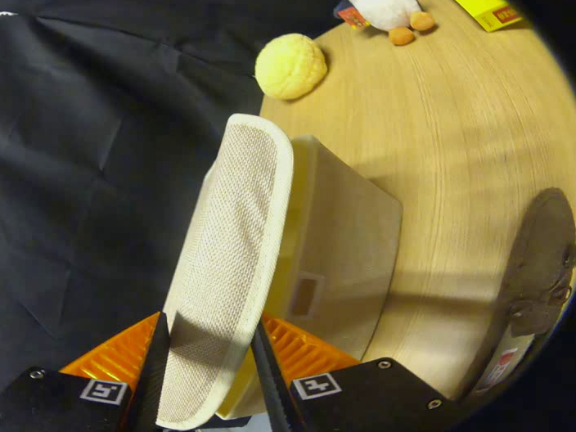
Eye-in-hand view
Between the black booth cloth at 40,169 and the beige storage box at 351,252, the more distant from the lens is the black booth cloth.
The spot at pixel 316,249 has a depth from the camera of 18.3 cm.
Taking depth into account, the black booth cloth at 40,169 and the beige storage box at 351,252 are 89.7 cm apart.
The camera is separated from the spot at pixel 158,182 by 80.3 cm.
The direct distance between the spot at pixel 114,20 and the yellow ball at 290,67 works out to 75.0 cm.
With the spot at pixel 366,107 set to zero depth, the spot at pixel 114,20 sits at 15.0 cm.
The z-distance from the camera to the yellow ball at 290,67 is 43.4 cm.
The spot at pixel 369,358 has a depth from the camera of 27.0 cm.
